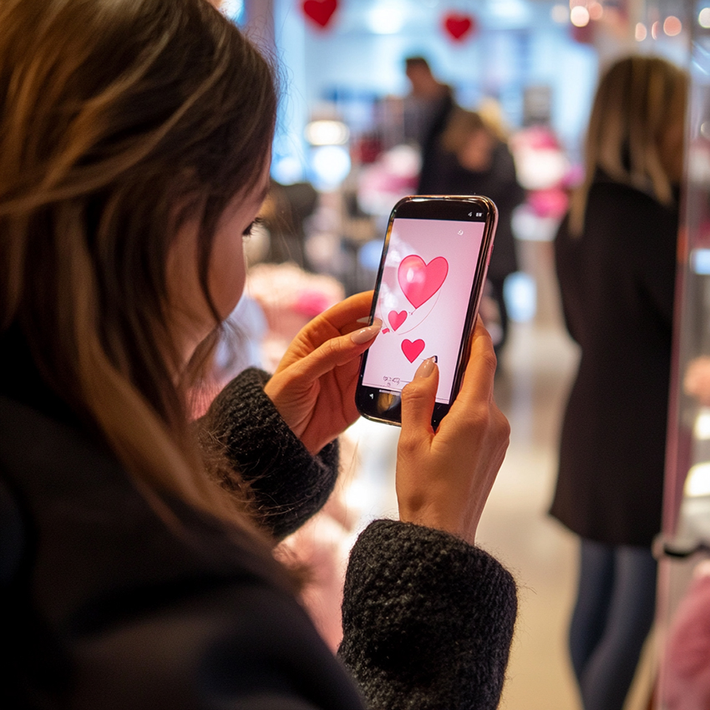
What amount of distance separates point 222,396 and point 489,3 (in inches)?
305

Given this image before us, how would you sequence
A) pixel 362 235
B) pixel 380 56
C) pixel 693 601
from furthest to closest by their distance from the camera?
pixel 380 56 > pixel 362 235 > pixel 693 601

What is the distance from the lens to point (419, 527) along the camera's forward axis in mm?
553

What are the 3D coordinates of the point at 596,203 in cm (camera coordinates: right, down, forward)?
(49, -31, 159)

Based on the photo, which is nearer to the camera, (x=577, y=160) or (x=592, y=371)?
(x=592, y=371)

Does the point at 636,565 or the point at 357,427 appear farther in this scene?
the point at 357,427

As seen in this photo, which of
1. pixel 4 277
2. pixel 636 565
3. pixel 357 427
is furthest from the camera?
pixel 357 427

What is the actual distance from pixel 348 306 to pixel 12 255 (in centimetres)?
42

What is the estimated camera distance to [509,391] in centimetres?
459

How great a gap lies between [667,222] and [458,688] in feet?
4.06

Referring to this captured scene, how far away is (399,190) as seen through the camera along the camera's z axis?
632 cm

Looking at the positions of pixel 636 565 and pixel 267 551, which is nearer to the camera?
pixel 267 551

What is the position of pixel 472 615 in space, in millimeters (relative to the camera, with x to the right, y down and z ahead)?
(80, 177, 533)

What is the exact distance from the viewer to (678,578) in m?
1.31

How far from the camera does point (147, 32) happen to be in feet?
1.51

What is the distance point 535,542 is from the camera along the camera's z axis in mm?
2678

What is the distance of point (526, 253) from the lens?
6.08 m

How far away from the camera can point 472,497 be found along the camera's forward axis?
59 centimetres

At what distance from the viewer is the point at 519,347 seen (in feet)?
18.8

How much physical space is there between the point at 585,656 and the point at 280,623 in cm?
147

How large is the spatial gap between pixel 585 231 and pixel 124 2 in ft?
4.27

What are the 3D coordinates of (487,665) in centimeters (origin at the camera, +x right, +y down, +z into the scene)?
(9, 21, 53)

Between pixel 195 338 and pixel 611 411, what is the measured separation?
1.23 metres
